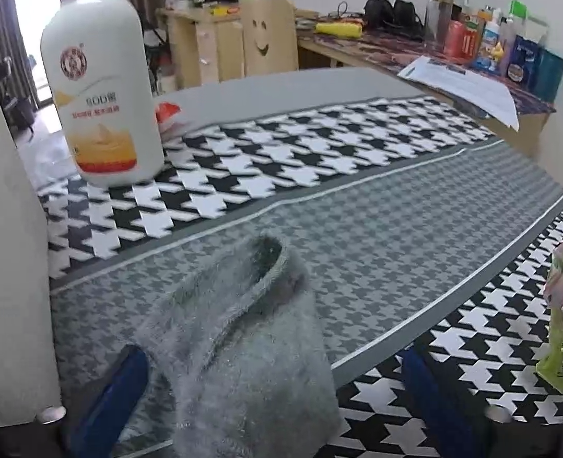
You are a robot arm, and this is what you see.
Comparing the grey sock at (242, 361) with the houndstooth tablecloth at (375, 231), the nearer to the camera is the grey sock.
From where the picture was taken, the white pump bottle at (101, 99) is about 16.8 centimetres away.
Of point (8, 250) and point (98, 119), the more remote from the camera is point (98, 119).
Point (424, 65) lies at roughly 55.7 centimetres from the camera.
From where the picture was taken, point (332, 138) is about 27.4 centimetres away.
